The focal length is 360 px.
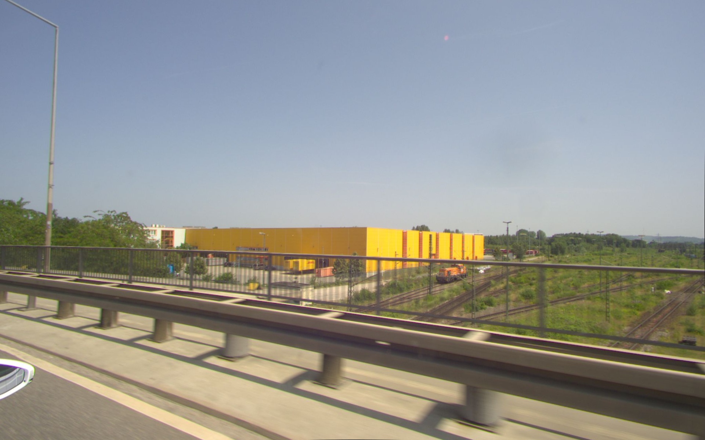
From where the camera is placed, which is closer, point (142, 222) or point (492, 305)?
point (142, 222)

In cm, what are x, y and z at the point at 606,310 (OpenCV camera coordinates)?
(3682, 1174, 5230)

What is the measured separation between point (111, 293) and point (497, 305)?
6142 centimetres

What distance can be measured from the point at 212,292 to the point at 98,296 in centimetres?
367

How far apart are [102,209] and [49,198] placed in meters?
42.3

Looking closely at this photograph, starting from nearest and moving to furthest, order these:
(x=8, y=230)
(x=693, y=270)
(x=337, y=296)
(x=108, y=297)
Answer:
1. (x=693, y=270)
2. (x=108, y=297)
3. (x=8, y=230)
4. (x=337, y=296)

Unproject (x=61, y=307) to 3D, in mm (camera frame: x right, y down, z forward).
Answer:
(-4763, 1275, 5885)

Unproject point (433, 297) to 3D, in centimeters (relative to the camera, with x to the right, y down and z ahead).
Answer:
(1421, 1188, 6319)

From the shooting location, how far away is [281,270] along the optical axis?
7228mm

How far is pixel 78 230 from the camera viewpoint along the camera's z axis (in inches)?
1555

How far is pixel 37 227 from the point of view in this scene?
39.3m

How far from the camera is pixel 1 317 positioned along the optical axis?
19.6 ft

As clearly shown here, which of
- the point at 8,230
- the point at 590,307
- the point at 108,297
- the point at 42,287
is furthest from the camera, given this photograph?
the point at 590,307

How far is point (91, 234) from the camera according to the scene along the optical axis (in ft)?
132

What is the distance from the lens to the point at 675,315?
54.1 metres

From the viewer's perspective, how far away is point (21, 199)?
150ft

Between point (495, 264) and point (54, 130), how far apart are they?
585 inches

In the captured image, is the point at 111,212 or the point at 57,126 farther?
the point at 111,212

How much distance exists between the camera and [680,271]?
161 inches

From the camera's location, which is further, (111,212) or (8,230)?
(111,212)

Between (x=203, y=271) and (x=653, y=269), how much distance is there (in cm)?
810

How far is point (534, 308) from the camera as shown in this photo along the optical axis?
57713 mm

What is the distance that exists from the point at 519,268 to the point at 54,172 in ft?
49.0
